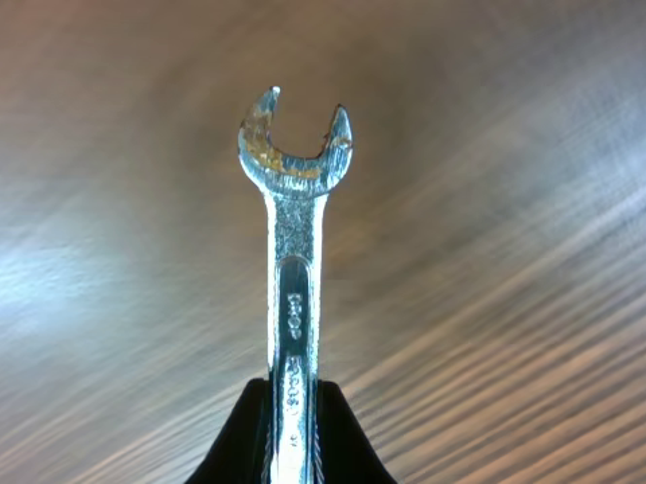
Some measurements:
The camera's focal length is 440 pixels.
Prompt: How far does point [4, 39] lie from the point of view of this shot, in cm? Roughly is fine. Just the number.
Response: 10

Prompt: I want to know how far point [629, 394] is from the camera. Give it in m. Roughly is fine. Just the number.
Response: 0.14

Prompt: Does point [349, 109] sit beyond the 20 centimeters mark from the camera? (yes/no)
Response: no

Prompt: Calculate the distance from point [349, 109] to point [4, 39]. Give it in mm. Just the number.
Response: 87

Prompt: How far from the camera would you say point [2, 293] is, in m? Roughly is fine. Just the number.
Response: 0.12

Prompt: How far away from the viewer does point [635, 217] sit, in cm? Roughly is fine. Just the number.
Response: 12

